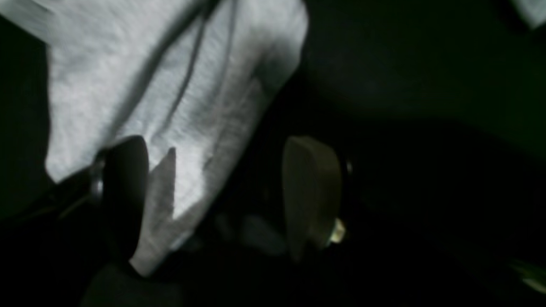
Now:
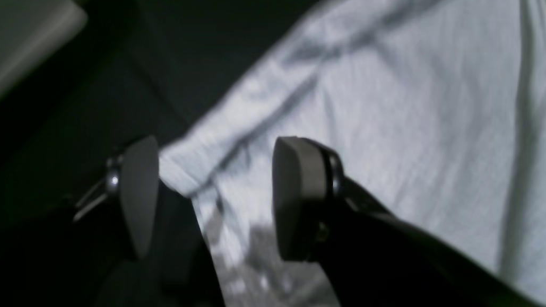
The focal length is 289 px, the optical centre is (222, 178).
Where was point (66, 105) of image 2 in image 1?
out of view
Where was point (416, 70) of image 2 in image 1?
out of view
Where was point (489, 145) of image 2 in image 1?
out of view
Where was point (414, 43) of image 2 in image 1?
out of view
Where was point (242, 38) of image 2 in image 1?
out of view
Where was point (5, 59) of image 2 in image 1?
out of view
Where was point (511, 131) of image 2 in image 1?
out of view
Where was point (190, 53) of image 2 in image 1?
out of view
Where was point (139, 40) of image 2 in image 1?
out of view
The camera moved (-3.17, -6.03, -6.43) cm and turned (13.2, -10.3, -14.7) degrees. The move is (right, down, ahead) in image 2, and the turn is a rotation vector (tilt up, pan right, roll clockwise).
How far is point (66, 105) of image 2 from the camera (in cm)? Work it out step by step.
Same point in image 1: out of view, so can't triangulate
Depth by eye ≈ 44.0 cm
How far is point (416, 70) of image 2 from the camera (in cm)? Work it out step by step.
Same point in image 1: out of view, so can't triangulate
Depth by eye ≈ 23.8 cm
